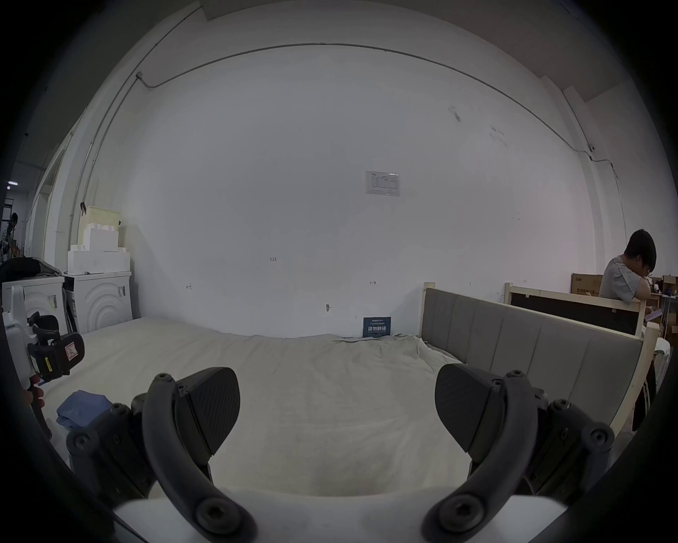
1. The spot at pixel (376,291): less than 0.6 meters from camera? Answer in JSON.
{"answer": false}
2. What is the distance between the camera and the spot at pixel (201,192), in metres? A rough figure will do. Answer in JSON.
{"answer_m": 1.1}
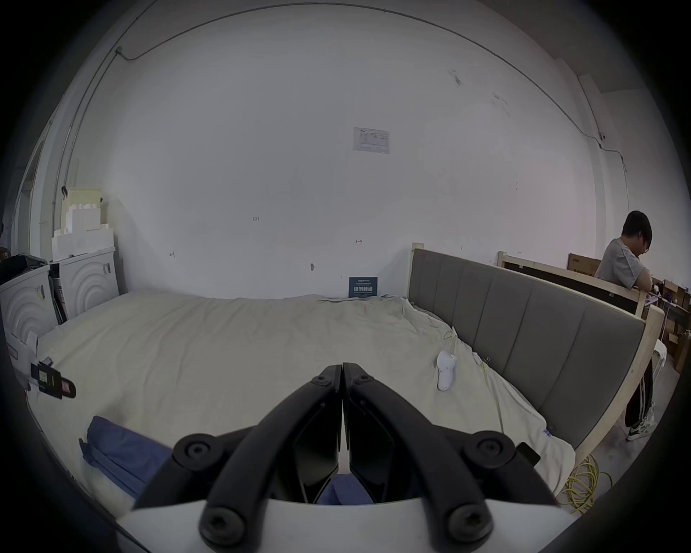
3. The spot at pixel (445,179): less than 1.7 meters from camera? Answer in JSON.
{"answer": true}
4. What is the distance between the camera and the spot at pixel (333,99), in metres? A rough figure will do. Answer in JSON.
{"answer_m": 1.0}
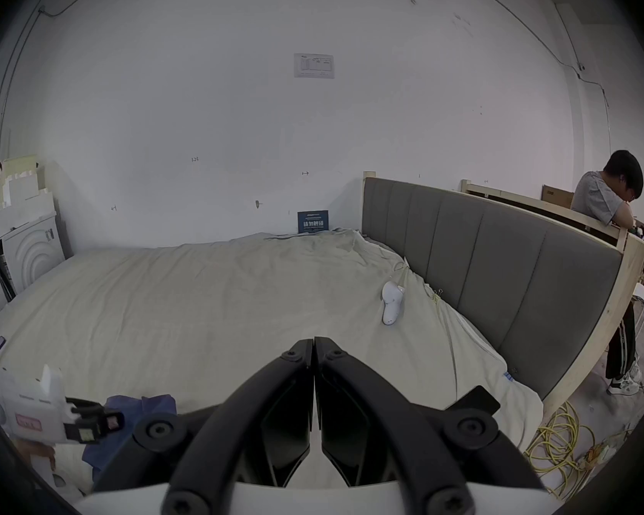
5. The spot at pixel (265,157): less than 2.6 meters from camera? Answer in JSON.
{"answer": true}
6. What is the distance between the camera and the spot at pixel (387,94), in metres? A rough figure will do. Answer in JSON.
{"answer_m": 1.0}
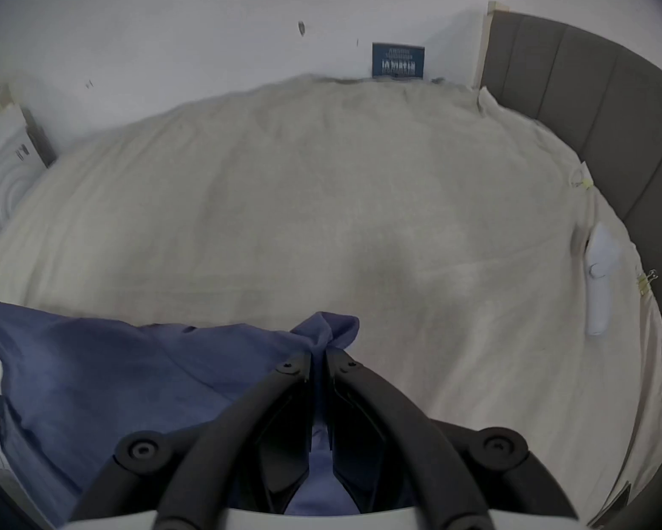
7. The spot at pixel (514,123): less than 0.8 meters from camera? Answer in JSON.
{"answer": true}
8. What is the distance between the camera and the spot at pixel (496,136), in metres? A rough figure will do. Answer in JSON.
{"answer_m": 0.3}
